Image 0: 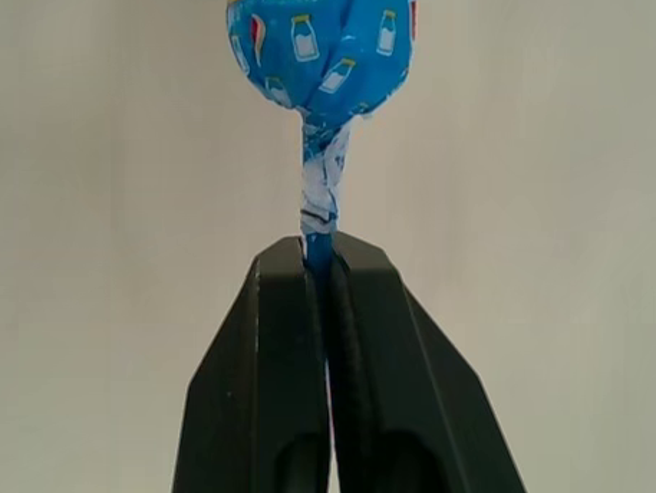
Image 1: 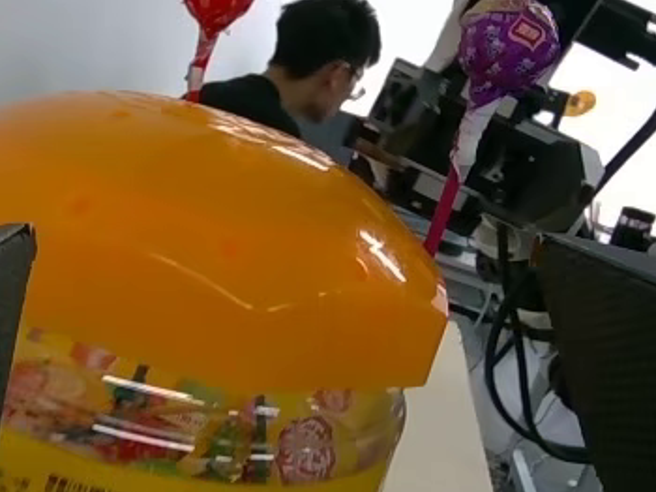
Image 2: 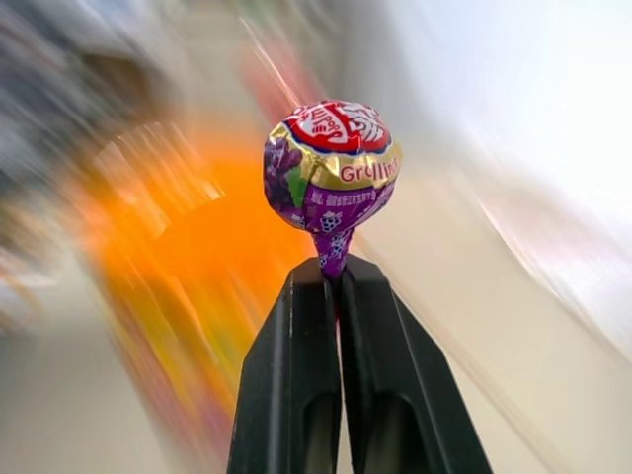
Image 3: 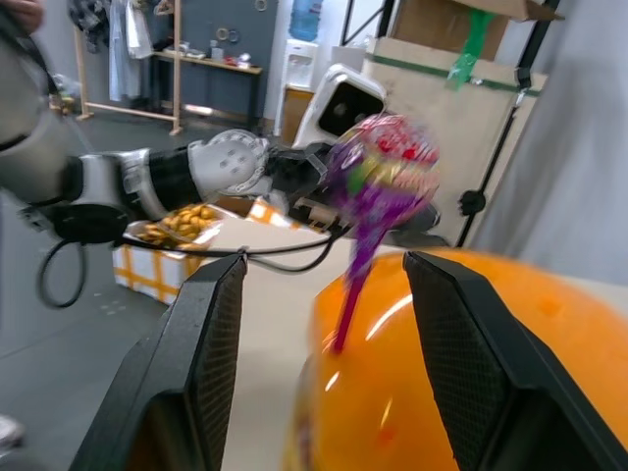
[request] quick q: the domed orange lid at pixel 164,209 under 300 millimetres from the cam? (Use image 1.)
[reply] yes
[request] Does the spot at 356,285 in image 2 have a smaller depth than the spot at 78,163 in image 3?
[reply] yes
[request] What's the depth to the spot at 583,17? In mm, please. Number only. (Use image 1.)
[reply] 267
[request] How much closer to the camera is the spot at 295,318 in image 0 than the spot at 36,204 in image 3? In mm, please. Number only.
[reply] 234
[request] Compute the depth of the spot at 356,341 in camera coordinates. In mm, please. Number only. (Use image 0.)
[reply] 69
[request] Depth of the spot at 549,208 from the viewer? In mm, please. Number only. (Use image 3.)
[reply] 1085
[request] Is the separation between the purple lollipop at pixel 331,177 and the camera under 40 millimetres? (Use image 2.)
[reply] no
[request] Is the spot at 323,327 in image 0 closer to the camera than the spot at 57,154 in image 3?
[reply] yes
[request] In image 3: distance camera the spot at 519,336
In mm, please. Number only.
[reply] 65
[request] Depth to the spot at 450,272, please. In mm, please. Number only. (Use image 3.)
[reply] 83
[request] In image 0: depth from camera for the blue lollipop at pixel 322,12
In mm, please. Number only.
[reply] 80
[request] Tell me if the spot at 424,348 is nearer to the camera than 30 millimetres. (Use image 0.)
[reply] no
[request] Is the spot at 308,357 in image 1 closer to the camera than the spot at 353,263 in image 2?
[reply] no
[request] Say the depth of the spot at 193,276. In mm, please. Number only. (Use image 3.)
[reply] 82
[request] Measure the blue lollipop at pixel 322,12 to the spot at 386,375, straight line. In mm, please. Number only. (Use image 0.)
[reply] 51
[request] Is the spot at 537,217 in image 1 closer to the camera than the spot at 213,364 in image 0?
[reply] no
